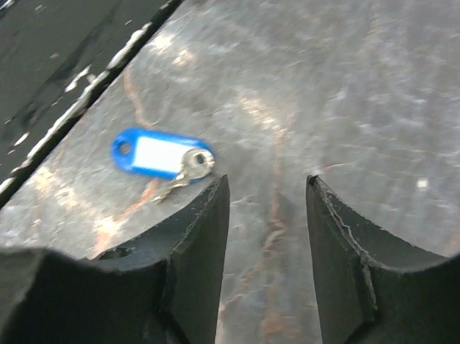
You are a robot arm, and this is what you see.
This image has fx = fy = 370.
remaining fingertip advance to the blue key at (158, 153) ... 1in
